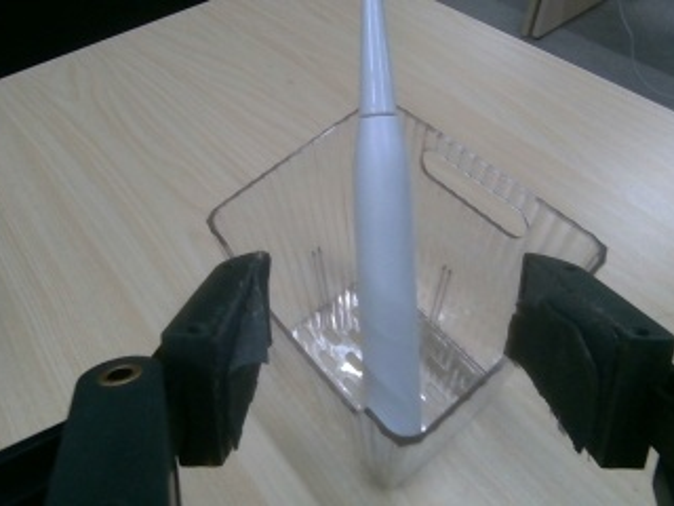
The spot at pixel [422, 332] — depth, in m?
About 0.253 m.
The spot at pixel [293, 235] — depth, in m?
About 0.211 m.
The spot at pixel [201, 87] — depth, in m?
About 0.407 m.
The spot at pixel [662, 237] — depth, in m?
About 0.285 m.
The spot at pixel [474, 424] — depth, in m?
About 0.224 m.
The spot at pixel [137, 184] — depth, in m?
About 0.337 m.
